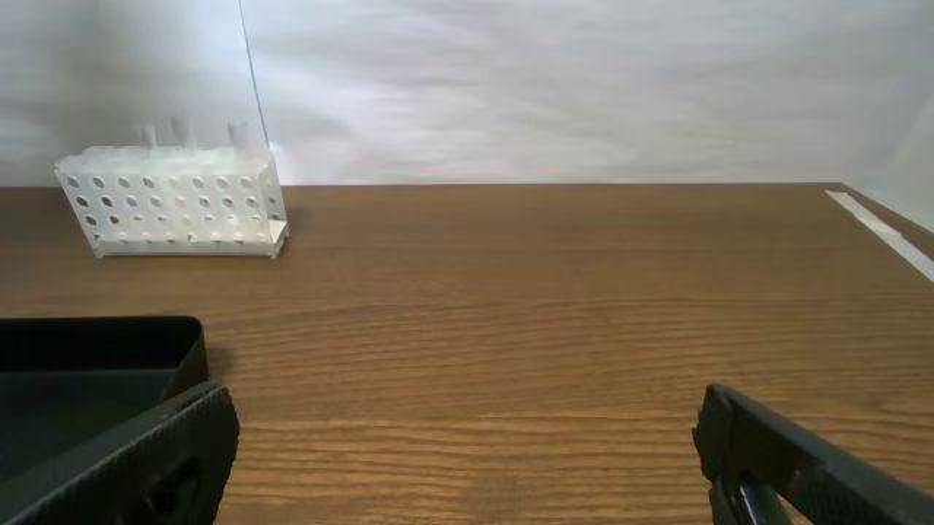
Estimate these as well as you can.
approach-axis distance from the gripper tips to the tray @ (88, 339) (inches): 6.2
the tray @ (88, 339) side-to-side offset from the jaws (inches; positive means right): -10.6
